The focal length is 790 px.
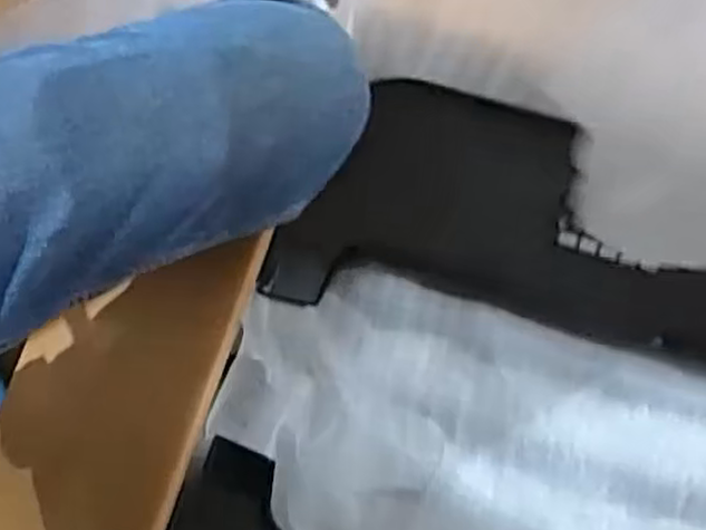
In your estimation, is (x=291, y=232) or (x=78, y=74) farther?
(x=291, y=232)

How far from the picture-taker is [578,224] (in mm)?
655

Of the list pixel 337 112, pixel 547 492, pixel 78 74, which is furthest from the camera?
pixel 547 492

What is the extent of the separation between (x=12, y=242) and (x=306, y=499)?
29.2 cm

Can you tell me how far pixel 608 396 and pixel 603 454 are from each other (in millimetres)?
45

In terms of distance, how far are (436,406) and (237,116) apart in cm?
28.0

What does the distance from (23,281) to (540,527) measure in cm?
41.4

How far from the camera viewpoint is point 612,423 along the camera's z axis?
2.158 ft

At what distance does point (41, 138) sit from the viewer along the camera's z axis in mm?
416

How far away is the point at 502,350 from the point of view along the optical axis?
2.153ft

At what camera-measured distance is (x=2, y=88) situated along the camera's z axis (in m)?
0.423

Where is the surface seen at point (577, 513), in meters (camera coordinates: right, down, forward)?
(0.159, 0.185, 0.625)

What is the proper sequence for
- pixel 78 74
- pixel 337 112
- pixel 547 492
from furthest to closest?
1. pixel 547 492
2. pixel 337 112
3. pixel 78 74

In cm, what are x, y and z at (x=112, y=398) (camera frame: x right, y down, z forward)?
(-20.2, 11.3, 63.5)

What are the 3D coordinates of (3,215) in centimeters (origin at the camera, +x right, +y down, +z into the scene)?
(-19.2, -2.9, 40.7)

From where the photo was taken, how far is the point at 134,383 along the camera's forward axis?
624 millimetres

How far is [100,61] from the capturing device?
0.442 meters

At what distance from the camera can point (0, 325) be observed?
421 millimetres

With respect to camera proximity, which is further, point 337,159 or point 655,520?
point 655,520

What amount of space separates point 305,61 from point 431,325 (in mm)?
258

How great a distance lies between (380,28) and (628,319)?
0.964 ft

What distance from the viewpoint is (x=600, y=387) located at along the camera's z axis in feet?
2.181

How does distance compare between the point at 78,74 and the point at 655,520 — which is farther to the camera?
the point at 655,520
